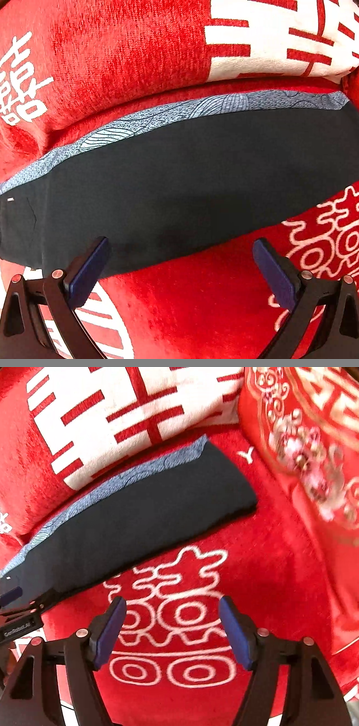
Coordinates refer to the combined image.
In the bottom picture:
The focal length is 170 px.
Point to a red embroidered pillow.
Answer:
(328, 477)

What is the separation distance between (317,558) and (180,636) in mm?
194

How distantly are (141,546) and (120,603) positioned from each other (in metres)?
0.123

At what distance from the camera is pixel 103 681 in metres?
0.187

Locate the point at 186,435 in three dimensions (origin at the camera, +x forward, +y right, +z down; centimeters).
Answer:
(28.2, 1.6, -22.0)

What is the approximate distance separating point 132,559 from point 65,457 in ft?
0.738

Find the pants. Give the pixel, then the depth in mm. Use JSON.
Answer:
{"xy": [135, 516], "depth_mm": 230}

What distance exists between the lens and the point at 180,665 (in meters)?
0.172

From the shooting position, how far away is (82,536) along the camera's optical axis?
254 mm

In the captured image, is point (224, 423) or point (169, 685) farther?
point (224, 423)

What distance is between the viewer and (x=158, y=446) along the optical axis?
0.941 feet

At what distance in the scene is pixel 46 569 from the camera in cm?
26.1

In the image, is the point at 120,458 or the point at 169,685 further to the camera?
the point at 120,458

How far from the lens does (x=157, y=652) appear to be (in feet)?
0.606

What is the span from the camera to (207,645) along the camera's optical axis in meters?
0.173

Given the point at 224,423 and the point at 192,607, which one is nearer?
the point at 192,607

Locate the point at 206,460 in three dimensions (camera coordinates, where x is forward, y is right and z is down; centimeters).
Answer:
(21.7, 4.0, -12.2)

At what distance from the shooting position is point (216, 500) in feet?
0.633

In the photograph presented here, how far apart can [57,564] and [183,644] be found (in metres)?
0.262
